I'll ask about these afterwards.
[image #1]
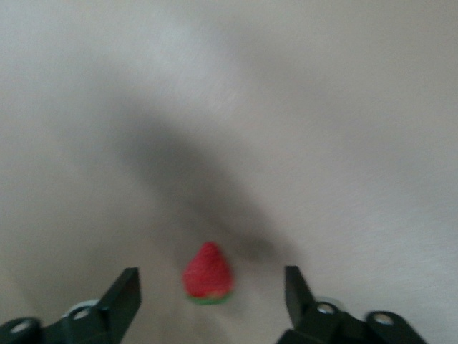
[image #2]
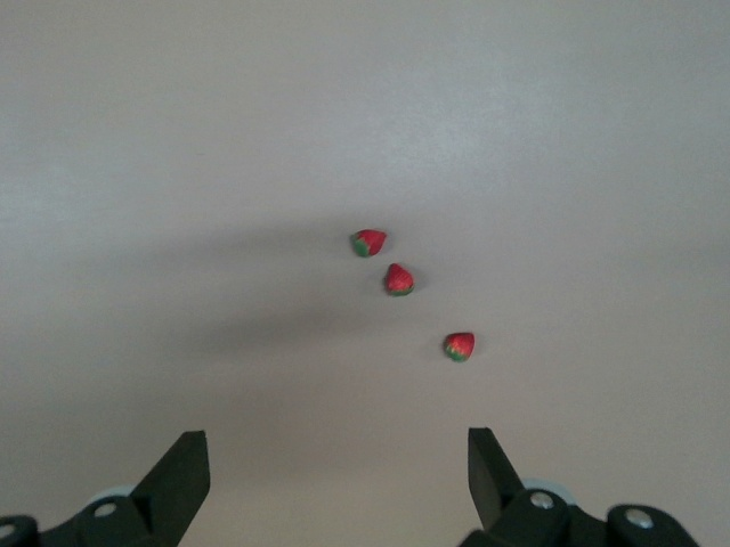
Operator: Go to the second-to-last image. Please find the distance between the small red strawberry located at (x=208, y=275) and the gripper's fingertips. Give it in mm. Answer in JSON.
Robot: {"answer_mm": 28}
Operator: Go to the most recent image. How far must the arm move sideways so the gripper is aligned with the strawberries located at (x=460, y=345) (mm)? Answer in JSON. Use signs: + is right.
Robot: {"right_mm": 121}
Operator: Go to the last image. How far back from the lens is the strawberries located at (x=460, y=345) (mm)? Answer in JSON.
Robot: {"answer_mm": 511}
